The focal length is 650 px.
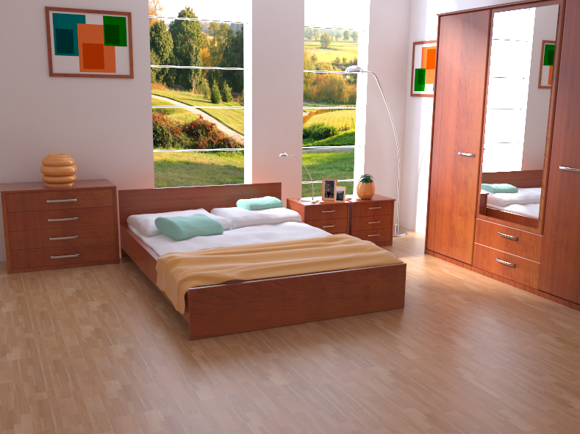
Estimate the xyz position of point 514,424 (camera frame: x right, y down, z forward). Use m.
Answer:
(0.95, 0.88, 2.72)

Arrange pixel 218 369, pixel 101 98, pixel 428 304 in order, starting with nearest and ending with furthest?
pixel 218 369 → pixel 428 304 → pixel 101 98

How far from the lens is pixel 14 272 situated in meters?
4.89

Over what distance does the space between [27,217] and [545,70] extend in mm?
3799

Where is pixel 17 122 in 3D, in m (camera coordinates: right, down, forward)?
(-2.10, -0.73, 5.10)

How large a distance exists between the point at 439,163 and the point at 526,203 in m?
1.01

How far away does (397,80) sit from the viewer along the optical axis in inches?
254

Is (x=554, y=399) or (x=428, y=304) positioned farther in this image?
(x=428, y=304)

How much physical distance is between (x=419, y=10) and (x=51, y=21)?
3.31 metres

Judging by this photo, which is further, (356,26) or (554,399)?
(356,26)

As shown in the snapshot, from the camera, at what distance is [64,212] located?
497 cm

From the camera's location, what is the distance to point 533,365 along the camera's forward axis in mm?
3315

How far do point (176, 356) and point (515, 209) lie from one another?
8.65ft

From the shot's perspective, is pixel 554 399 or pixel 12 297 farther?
pixel 12 297

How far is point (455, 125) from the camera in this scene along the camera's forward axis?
517 centimetres

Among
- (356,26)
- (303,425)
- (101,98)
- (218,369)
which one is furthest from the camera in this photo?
(356,26)

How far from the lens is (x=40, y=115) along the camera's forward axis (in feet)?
16.9

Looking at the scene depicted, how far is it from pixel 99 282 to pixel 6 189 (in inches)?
38.5

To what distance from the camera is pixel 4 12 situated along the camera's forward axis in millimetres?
4933

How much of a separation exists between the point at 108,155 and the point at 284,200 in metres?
1.66

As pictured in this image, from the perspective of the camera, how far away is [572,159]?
13.6 feet

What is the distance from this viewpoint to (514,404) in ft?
9.49

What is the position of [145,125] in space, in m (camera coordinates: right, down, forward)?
(-1.20, -0.76, 5.51)
